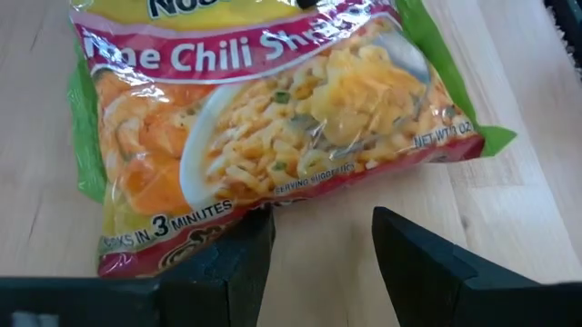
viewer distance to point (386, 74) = 0.10 m
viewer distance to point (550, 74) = 0.15 m
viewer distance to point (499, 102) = 0.14 m
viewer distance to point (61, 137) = 0.11 m
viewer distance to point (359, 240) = 0.11 m
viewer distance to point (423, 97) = 0.10 m
